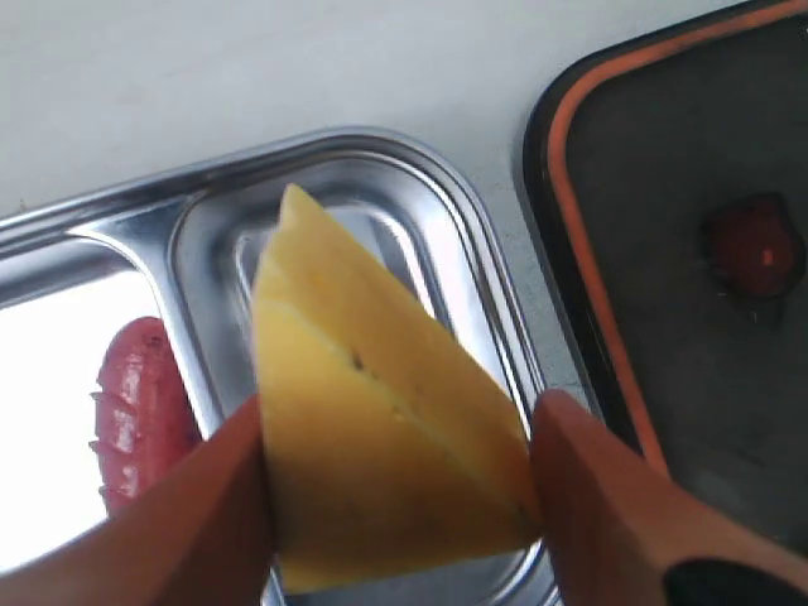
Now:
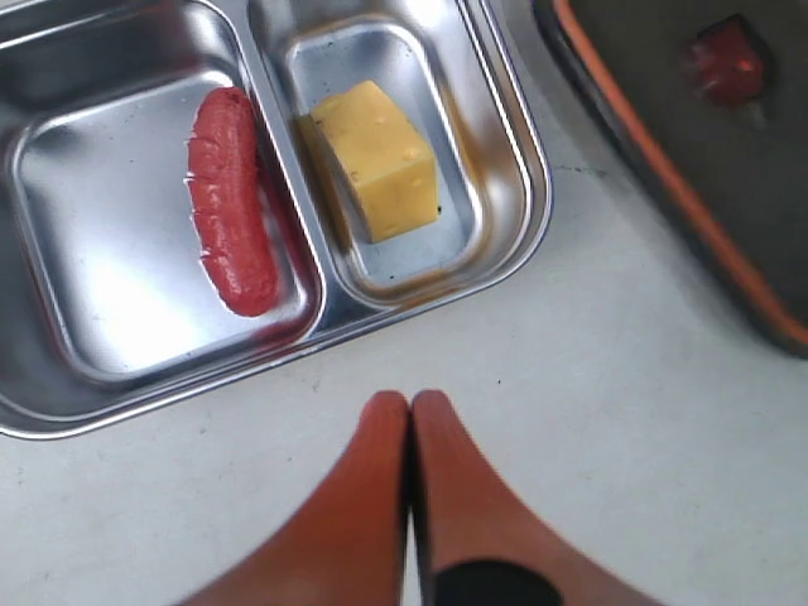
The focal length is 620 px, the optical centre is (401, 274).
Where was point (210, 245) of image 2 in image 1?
hidden
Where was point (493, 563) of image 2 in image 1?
on the gripper
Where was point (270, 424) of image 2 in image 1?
out of view
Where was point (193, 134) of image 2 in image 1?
[100, 387]
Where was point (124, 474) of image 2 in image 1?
out of view
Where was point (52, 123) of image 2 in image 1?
out of view
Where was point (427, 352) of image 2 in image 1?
out of view
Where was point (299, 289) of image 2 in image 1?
hidden
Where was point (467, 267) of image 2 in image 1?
hidden
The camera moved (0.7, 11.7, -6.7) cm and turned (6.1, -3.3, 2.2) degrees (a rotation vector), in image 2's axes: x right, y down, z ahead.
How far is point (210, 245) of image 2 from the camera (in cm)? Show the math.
In image 1: hidden, so can't triangulate
Depth by eye ≈ 25.4 cm
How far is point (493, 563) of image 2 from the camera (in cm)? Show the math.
In image 1: it moves with the camera, so can't triangulate
Depth by eye ≈ 6.5 cm
